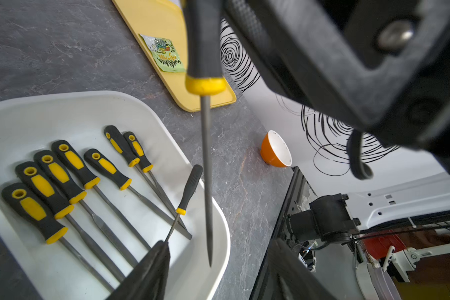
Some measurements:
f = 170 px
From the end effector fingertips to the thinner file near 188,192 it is 4.7 in.
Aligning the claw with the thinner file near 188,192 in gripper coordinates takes 1.5 in to the left and 1.9 in down.
